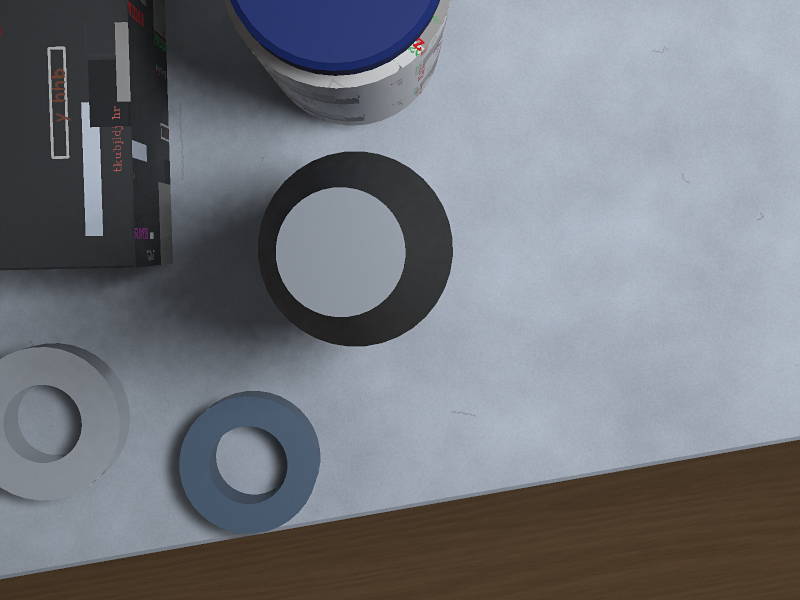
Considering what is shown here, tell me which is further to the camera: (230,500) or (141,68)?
(230,500)

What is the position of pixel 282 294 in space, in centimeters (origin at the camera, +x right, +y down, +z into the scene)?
(-3.5, -0.2, 36.3)

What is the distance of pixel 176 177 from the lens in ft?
1.681

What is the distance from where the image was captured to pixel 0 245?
0.440 metres

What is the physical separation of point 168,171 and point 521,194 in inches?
5.79

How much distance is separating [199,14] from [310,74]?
5.92 inches

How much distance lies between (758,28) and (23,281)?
32.5 centimetres

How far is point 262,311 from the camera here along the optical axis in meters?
0.515

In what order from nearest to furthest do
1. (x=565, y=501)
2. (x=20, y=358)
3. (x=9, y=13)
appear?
(x=9, y=13), (x=20, y=358), (x=565, y=501)

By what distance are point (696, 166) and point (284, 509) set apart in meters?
0.222

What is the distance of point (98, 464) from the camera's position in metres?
0.499

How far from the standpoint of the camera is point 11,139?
43.8 centimetres

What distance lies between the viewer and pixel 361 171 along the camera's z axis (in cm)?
35.5

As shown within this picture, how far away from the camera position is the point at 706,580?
133.3 cm

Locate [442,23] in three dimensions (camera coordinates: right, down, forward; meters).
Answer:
(0.013, -0.087, 0.386)

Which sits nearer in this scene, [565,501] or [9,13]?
[9,13]

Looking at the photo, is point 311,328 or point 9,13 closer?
point 311,328

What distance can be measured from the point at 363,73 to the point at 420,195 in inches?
1.78

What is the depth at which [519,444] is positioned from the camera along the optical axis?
518mm

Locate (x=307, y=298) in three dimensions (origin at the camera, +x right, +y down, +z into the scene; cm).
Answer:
(-2.1, 0.0, 28.4)

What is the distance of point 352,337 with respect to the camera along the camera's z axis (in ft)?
1.205

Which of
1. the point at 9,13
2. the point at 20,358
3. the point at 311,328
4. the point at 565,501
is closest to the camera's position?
the point at 311,328

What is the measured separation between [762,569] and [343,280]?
1164 millimetres
